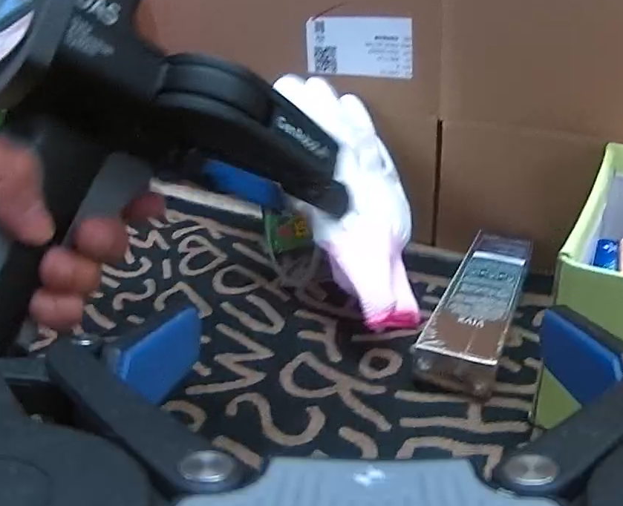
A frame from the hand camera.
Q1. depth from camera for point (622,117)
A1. 0.291 metres

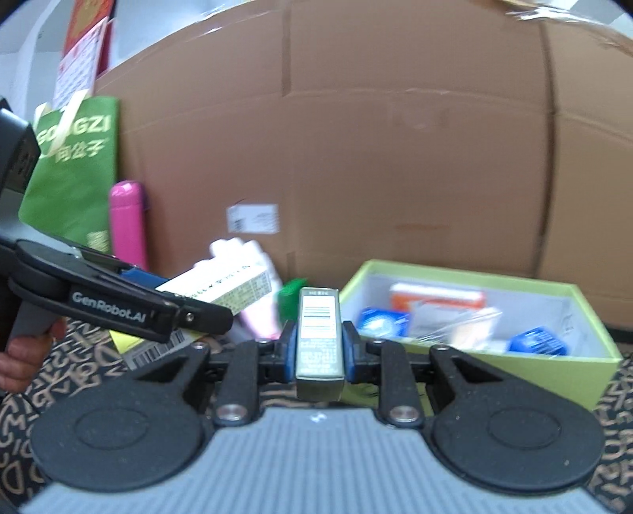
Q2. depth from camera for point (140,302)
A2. 0.111 metres

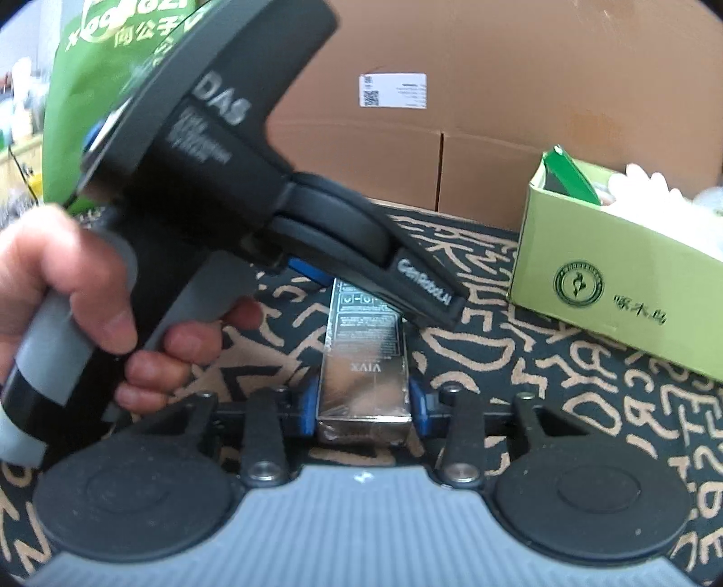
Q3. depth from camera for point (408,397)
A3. 0.110 metres

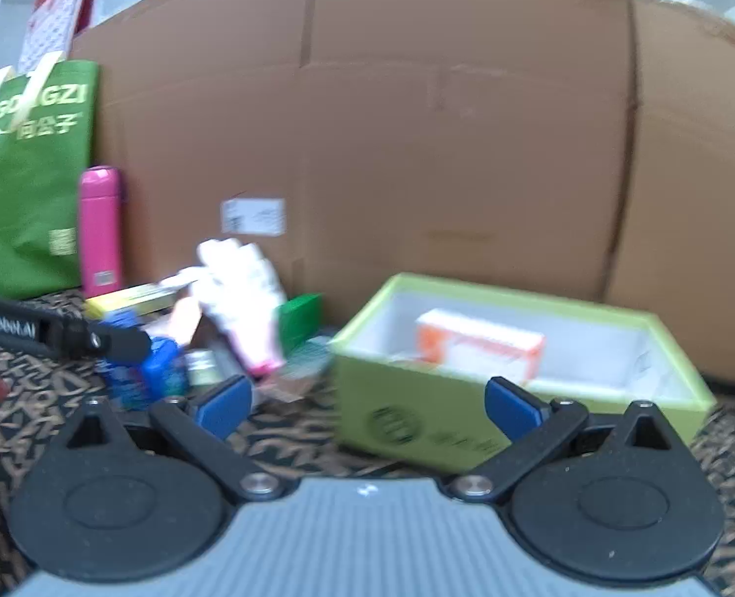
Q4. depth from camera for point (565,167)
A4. 0.282 metres

